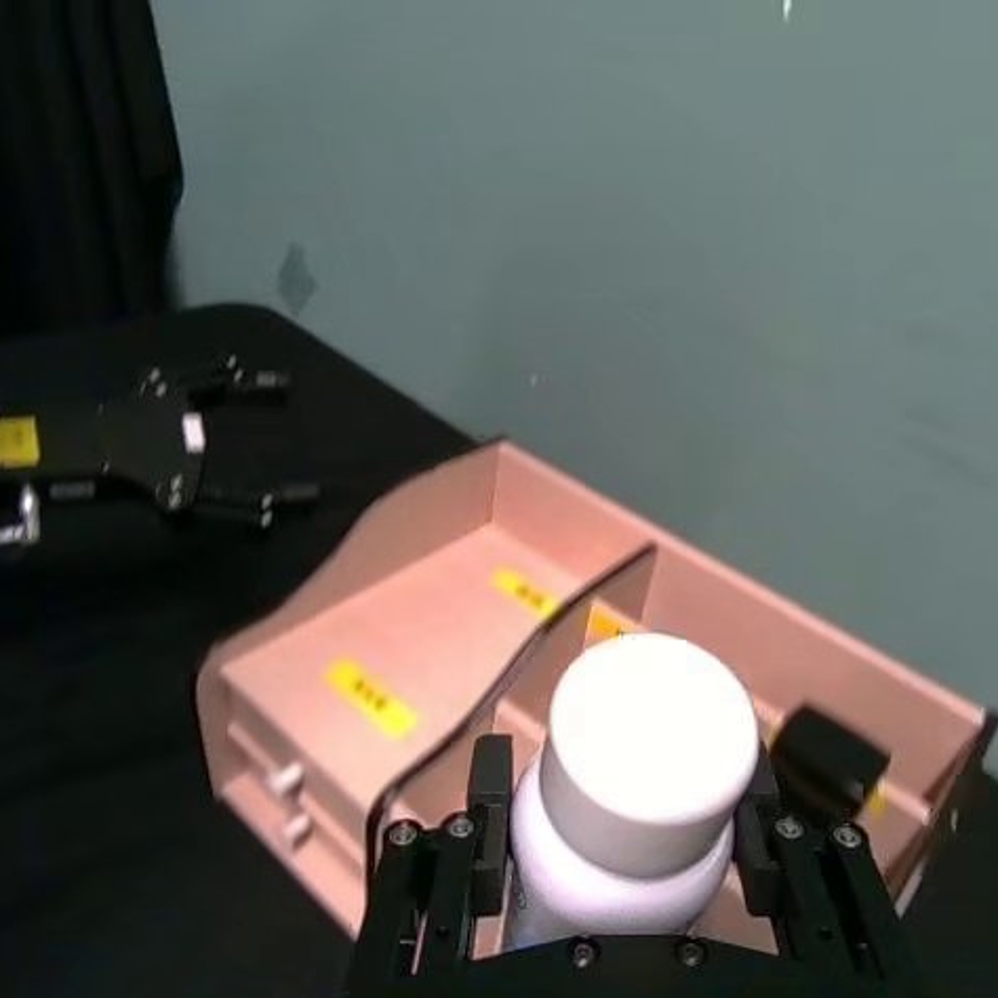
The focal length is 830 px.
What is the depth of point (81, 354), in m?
0.748
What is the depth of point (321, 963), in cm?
34.3
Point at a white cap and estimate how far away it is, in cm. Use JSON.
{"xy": [620, 777], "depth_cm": 12.2}
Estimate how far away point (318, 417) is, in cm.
71.7
